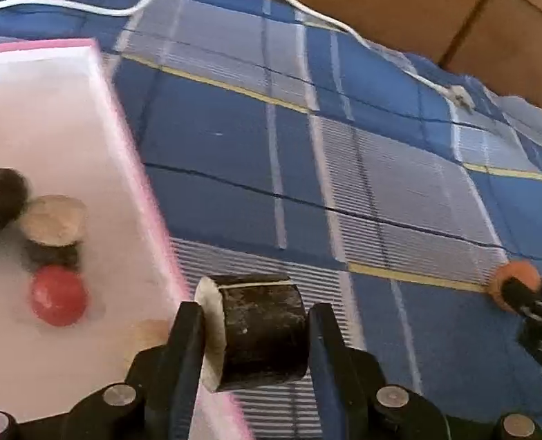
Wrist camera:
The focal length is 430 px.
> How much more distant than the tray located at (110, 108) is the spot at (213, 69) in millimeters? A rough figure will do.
119 millimetres
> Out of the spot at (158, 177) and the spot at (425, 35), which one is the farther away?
the spot at (425, 35)
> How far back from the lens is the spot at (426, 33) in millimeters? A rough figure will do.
548 millimetres
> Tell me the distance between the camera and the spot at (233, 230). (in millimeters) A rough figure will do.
250 millimetres
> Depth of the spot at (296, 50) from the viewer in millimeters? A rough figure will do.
426 millimetres
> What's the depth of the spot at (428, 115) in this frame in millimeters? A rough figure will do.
428 millimetres
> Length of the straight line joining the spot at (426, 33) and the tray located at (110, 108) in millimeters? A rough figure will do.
498 millimetres
